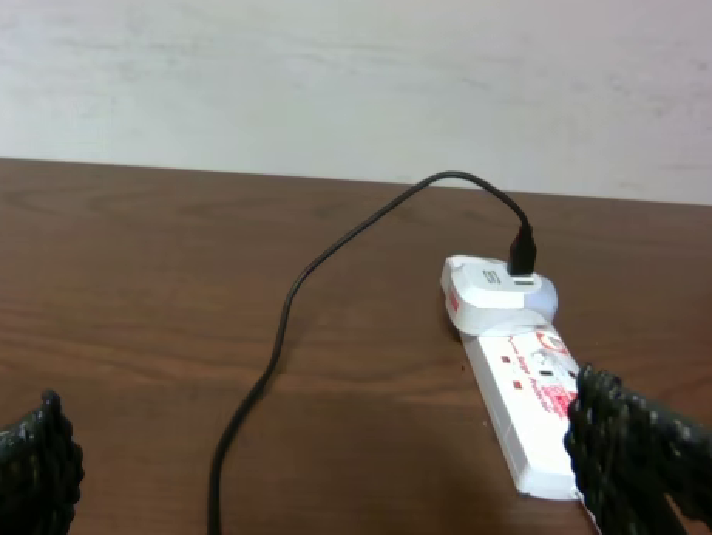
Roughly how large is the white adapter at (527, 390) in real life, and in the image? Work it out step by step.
Physical span ≈ 15.1 cm
Opposite edges: (489, 260), (559, 499)
Apparent span = √((559 - 489)² + (499 - 260)²) = 249 px
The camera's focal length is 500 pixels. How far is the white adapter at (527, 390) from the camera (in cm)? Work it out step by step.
Distance from the camera = focal length · physical span / apparent span = 500 · 15.1 / 249 = 30.3 cm
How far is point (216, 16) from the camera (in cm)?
52.7
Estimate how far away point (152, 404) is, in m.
0.301
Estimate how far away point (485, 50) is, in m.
0.536
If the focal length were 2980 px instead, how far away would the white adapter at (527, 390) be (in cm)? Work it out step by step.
Distance from the camera = focal length · physical span / apparent span = 2980 · 15.1 / 249 = 180.7 cm
